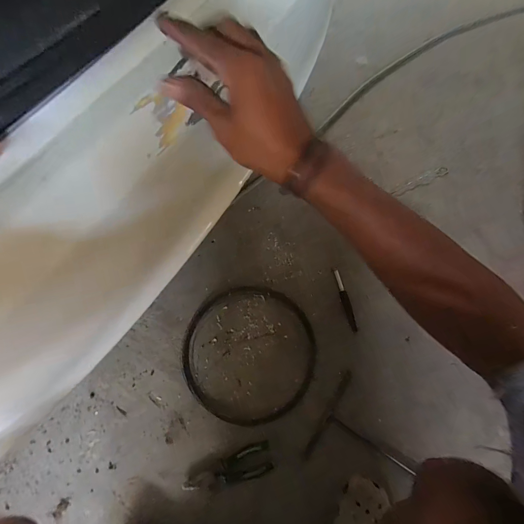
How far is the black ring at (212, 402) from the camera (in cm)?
71.1
